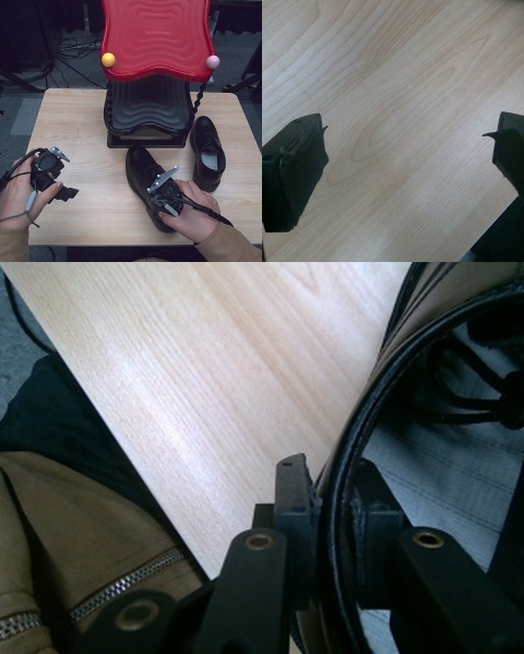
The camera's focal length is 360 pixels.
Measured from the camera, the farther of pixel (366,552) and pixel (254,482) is pixel (254,482).
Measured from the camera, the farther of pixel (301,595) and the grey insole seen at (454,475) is the grey insole seen at (454,475).
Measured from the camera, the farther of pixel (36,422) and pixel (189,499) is pixel (36,422).
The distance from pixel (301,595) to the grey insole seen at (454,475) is 11.4 cm.
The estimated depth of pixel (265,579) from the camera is 6.1 cm.
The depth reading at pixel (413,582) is 6.2 cm.
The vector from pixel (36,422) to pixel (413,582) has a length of 27.9 cm.
